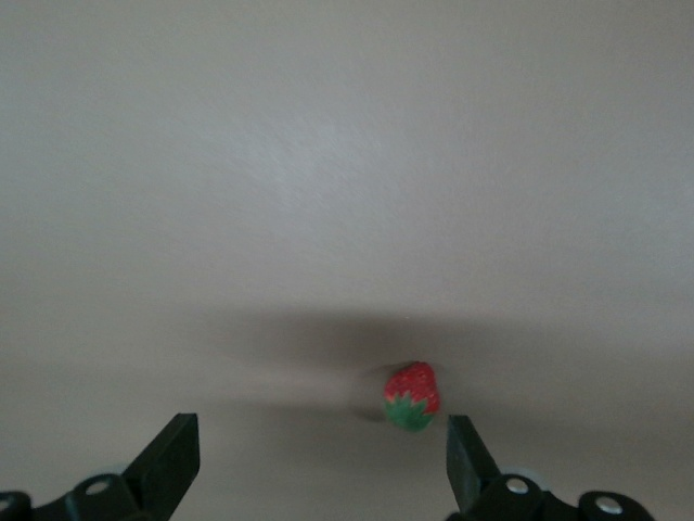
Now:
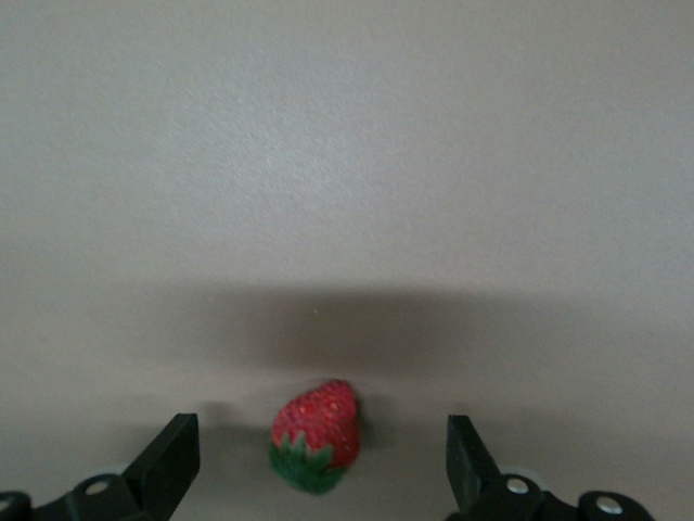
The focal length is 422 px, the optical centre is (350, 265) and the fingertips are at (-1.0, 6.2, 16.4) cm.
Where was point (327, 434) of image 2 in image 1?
[422, 392]
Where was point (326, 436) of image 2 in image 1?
[422, 394]
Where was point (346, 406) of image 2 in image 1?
[430, 376]
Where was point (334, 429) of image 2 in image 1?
[426, 389]
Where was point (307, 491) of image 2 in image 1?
[410, 428]
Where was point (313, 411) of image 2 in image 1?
[412, 379]
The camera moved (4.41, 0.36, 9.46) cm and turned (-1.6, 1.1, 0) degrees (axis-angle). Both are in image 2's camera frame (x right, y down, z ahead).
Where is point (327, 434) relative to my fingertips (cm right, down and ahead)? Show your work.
Same point in image 1: (422, 392)
Lens distortion: small
Without the rotation = (422, 392) rotated by (1.6, -1.1, 0) degrees = (413, 379)
Disparity in x = 413 - 327 = 86 px
Pixels from centre = 413 - 350 = 63 px
Depth = (focal length * move right - pixels from centre * move ahead) / disparity = (422 * 4.41 - 63 * 9.46) / 86 = (1861.02 - 595.98) / 86 = 1265.04 / 86 = 14.7 cm
Right of the camera = (x - centre x) * depth / focal length = (327 - 350) * 14.7 / 422 = -0.8 cm
Down from the camera = (y - centre y) * depth / focal length = (434 - 265) * 14.7 / 422 = 5.9 cm
From the fingertips = (right, down, depth) - fingertips = (-0.8, 5.9, 14.7) - (-1.0, 6.2, 16.4) = (0.2, -0.3, -1.7) cm
Is that point where the fingertips would close? yes
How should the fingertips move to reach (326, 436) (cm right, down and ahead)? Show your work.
Same point in image 1: (422, 394)
Lens distortion: small
Without the rotation = (422, 394) rotated by (1.6, -1.1, 0) degrees = (413, 381)
Disparity in x = 413 - 326 = 87 px
Pixels from centre = 413 - 350 = 63 px
Depth = (focal length * move right - pixels from centre * move ahead) / disparity = (422 * 4.41 - 63 * 9.46) / 87 = (1861.02 - 595.98) / 87 = 1265.04 / 87 = 14.5 cm
Right of the camera = (x - centre x) * depth / focal length = (326 - 350) * 14.5 / 422 = -0.8 cm
Down from the camera = (y - centre y) * depth / focal length = (436 - 265) * 14.5 / 422 = 5.9 cm
From the fingertips = (right, down, depth) - fingertips = (-0.8, 5.9, 14.5) - (-1.0, 6.2, 16.4) = (0.2, -0.3, -1.9) cm
Is that point where the fingertips would close? yes
